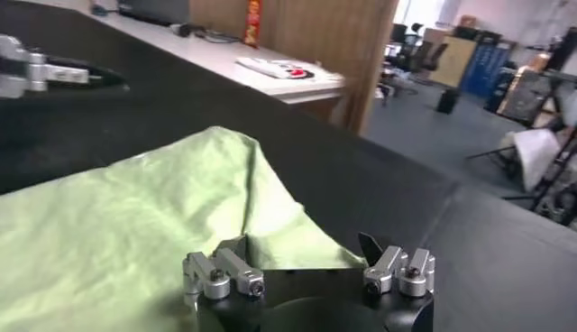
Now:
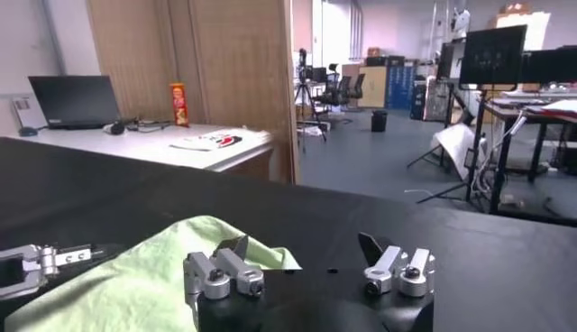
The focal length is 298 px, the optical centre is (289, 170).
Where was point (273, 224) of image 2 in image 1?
[351, 183]
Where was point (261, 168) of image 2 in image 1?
[322, 115]
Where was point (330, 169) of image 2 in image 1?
[382, 137]
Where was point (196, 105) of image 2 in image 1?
[269, 27]
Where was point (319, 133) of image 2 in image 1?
[380, 97]
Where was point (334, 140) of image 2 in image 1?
[393, 108]
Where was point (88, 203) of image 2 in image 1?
[143, 97]
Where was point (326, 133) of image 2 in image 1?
[387, 99]
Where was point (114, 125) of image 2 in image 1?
[182, 26]
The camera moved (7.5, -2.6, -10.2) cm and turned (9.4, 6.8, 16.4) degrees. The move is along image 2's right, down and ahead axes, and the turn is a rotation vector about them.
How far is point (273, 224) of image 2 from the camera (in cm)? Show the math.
In image 1: (351, 183)
Lens distortion: small
With the camera's turn undone = (351, 183) rotated by (-9.4, -6.8, -16.4) degrees = (324, 218)
Parallax in x = 324 - 273 = 51 px
Pixels from centre = 324 - 289 = 35 px
Depth = (focal length * move right - pixels from centre * move ahead) / parallax = (298 * 7.5 - 35 * (-10.2)) / 51 = (2235 - (-357)) / 51 = 2592 / 51 = 50.8 cm
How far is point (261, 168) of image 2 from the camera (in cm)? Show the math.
In image 1: (322, 115)
Lens distortion: small
With the camera's turn undone = (322, 115) rotated by (-9.4, -6.8, -16.4) degrees = (277, 162)
Parallax in x = 277 - 261 = 16 px
Pixels from centre = 277 - 289 = -12 px
Depth = (focal length * move right - pixels from centre * move ahead) / parallax = (298 * 7.5 - (-12) * (-10.2)) / 16 = (2235 - 122.4) / 16 = 2112.6 / 16 = 132.0 cm
